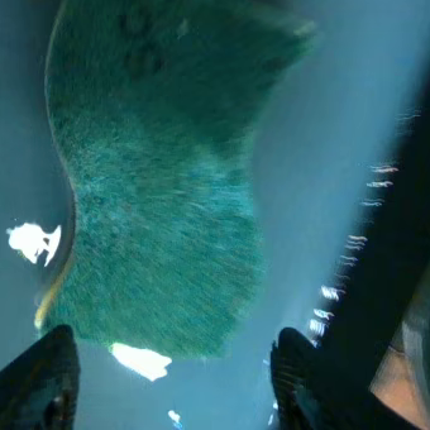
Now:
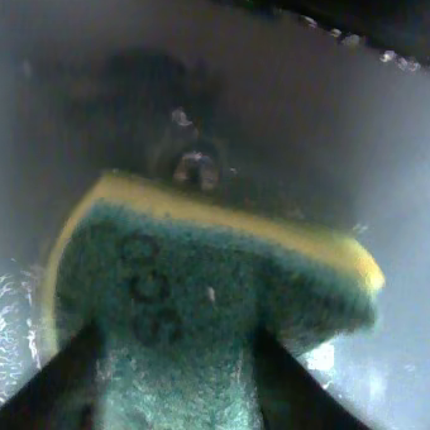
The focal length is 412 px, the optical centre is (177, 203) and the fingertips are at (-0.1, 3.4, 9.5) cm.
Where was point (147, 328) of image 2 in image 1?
[135, 61]
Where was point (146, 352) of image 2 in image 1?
[134, 86]
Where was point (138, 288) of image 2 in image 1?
[127, 25]
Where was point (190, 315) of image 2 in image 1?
[168, 47]
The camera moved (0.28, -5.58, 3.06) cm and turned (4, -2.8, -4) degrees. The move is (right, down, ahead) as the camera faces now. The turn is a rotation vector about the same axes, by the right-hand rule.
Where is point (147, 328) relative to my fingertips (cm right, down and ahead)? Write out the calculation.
Match in image 1: (135, 61)
Lens distortion: small
Corrected for the turn = (135, 61) rotated by (-4, 2.8, 4) degrees = (165, 91)
Disparity in y = 91 - 328 = -237 px
Pixels from centre = 91 - 203 = -112 px
Depth = (focal length * move down - pixels from centre * move ahead) / disparity = (412 * (-5.58) - (-112) * 3.06) / (-237) = (-2298.96 - (-342.72)) / (-237) = -1956.24 / (-237) = 8.3 cm
Right of the camera = (x - centre x) * depth / focal length = (147 - 177) * 8.3 / 412 = -0.6 cm
Down from the camera = (y - centre y) * depth / focal length = (328 - 203) * 8.3 / 412 = 2.5 cm
Offset = (right, down, depth) - fingertips = (-0.6, 2.5, 8.3) - (-0.1, 3.4, 9.5) = (-0.5, -0.9, -1.2) cm
Is that point where the fingertips would close? maybe
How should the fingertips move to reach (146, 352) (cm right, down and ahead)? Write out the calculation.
Match in image 1: (134, 86)
Lens distortion: small
Corrected for the turn = (134, 86) rotated by (-4, 2.8, 4) degrees = (162, 115)
Disparity in y = 115 - 352 = -237 px
Pixels from centre = 115 - 203 = -88 px
Depth = (focal length * move down - pixels from centre * move ahead) / disparity = (412 * (-5.58) - (-88) * 3.06) / (-237) = (-2298.96 - (-269.28)) / (-237) = -2029.68 / (-237) = 8.6 cm
Right of the camera = (x - centre x) * depth / focal length = (146 - 177) * 8.6 / 412 = -0.6 cm
Down from the camera = (y - centre y) * depth / focal length = (352 - 203) * 8.6 / 412 = 3.1 cm
Offset = (right, down, depth) - fingertips = (-0.6, 3.1, 8.6) - (-0.1, 3.4, 9.5) = (-0.5, -0.3, -0.9) cm
Is that point where the fingertips would close? yes
